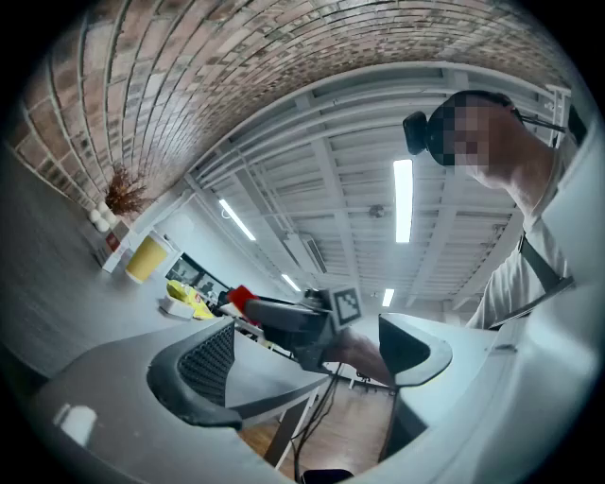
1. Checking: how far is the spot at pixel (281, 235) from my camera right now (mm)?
Around 3336 millimeters.
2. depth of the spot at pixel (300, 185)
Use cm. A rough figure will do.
The camera is 243 centimeters from the spot at pixel (300, 185).
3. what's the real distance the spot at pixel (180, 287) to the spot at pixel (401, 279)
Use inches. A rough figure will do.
Just about 169 inches.
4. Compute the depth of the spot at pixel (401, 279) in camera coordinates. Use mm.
I'd say 3402 millimeters.
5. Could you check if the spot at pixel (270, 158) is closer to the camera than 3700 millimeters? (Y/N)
Y
